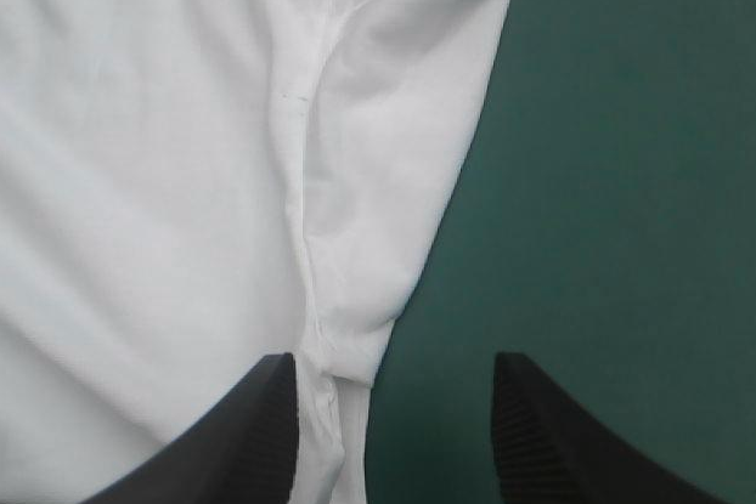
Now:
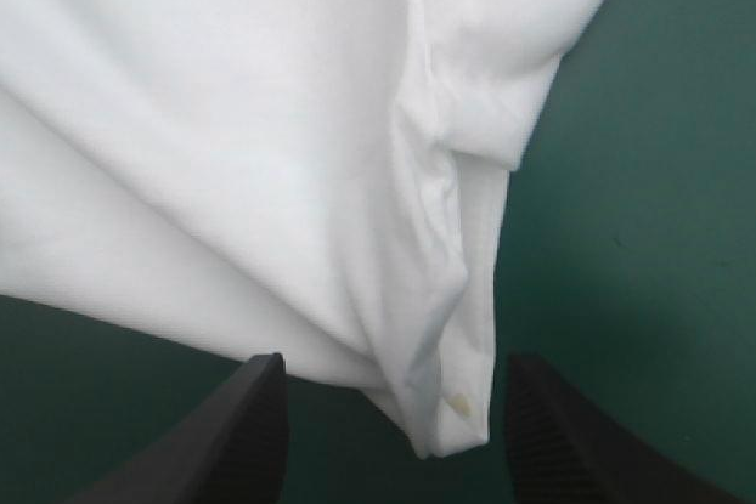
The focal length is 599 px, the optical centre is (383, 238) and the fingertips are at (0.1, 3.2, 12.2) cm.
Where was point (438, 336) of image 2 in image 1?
[328, 497]
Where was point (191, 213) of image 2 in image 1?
[163, 425]
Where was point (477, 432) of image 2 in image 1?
out of view
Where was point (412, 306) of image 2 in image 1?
[311, 475]
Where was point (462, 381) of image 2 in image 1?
out of view
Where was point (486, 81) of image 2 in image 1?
[351, 336]
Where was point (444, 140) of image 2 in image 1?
[328, 370]
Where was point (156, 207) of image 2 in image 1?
[137, 423]
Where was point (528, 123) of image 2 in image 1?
[377, 360]
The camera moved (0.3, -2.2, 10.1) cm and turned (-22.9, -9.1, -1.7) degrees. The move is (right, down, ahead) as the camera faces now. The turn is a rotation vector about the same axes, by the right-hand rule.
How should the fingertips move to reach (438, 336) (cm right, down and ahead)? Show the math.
Same point in image 1: (328, 497)
Lens distortion: small
Without the rotation = (328, 497) rotated by (22.9, 9.1, 1.7) degrees = (422, 242)
Parallax in y = 242 - 336 = -94 px
Pixels from centre = 242 - 238 = 4 px
Depth = (focal length × move down - pixels from centre × move ahead) / parallax = (599 × (-2.2) - 4 × 10.1) / (-94) = (-1317.8 - 40.4) / (-94) = -1358.2 / (-94) = 14.4 cm
Right of the camera = (x - centre x) × depth / focal length = (438 - 383) × 14.4 / 599 = 1.3 cm
Down from the camera = (y - centre y) × depth / focal length = (336 - 238) × 14.4 / 599 = 2.4 cm
Offset = (right, down, depth) - fingertips = (1.3, 2.4, 14.4) - (0.1, 3.2, 12.2) = (1.2, -0.8, 2.2) cm
Is that point where the fingertips would close? no
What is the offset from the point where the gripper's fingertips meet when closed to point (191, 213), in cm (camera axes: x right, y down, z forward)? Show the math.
Same point in image 1: (163, 425)
Lens distortion: small
Without the rotation = (163, 425) rotated by (22.9, 9.1, 1.7) degrees = (271, 172)
Parallax in x = 271 - 191 = 80 px
Pixels from centre = 271 - 383 = -112 px
Depth = (focal length × move right - pixels from centre × move ahead) / parallax = (599 × 0.3 - (-112) × 10.1) / 80 = (179.7 - (-1131.2)) / 80 = 1310.9 / 80 = 16.4 cm
Right of the camera = (x - centre x) × depth / focal length = (191 - 383) × 16.4 / 599 = -5.3 cm
Down from the camera = (y - centre y) × depth / focal length = (213 - 238) × 16.4 / 599 = -0.7 cm
Offset = (right, down, depth) - fingertips = (-5.3, -0.7, 16.4) - (0.1, 3.2, 12.2) = (-5.4, -3.9, 4.2) cm
Is that point where the fingertips would close? no
